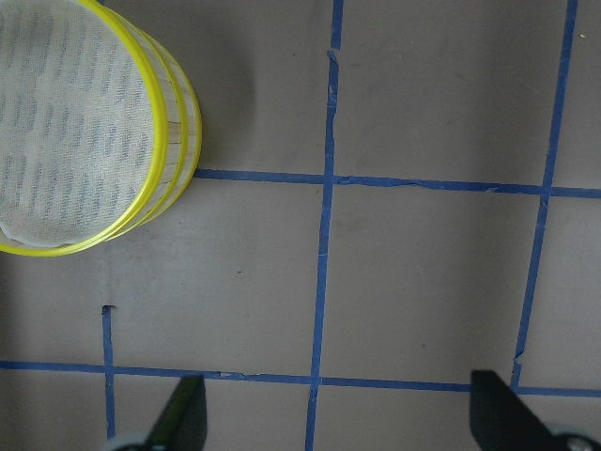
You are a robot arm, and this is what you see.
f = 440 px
Estimate the distance from the camera to the surface at 17,26.
36.2 cm.

What is the direct line distance between the surface at 202,74 and the surface at 16,209?
21.8 cm.

What's the front-to-back distance from the surface at 16,209 to the surface at 120,312, relative to the camera?
11.3 cm.

Estimate the distance from the camera to the surface at 395,327.
50.3 cm.

